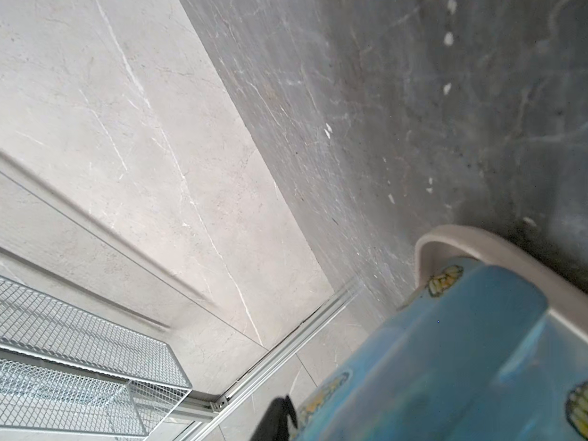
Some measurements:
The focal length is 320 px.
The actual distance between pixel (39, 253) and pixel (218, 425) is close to 63 centimetres.
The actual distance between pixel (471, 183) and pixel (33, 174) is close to 41 centimetres.
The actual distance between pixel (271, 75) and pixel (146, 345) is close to 52 centimetres.
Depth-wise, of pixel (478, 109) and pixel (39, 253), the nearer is pixel (478, 109).
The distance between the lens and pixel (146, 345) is 57 centimetres.
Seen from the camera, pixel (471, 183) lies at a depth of 10 centimetres.
